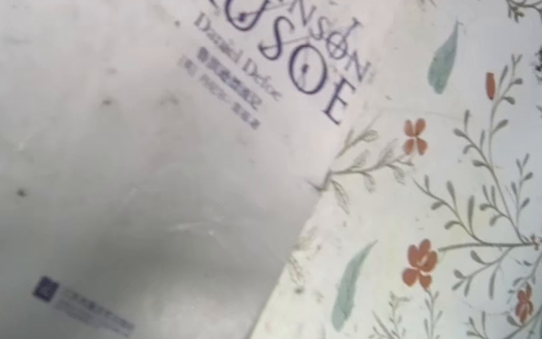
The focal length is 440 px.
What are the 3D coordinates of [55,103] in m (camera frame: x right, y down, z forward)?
(-0.044, -0.013, 0.086)

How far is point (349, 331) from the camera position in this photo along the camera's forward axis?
0.525 ft

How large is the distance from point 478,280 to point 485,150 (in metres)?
0.052

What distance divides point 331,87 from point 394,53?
2.00 inches

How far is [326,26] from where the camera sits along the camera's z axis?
130mm

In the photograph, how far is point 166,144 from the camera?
0.335ft

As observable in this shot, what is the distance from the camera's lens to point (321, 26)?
0.425ft

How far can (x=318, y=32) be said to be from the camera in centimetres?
12.9

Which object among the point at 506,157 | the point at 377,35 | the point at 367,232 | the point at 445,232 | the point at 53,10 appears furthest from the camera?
the point at 506,157

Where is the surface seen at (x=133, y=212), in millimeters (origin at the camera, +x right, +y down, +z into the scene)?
(-31, 9, 97)

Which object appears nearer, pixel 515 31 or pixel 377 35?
pixel 377 35

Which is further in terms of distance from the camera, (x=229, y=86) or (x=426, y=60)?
(x=426, y=60)

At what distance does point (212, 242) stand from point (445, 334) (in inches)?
4.94

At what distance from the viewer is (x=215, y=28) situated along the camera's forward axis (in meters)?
0.110

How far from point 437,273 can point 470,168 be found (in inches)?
1.74

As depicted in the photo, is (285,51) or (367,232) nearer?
(285,51)

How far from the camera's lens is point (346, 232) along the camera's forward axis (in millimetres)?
158

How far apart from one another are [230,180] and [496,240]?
149 millimetres

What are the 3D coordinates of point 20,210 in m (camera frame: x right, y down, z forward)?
(-0.049, 0.007, 0.083)

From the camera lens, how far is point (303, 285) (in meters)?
0.148

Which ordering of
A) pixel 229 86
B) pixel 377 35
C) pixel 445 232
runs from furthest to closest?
pixel 445 232 → pixel 377 35 → pixel 229 86

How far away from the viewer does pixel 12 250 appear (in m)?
0.082
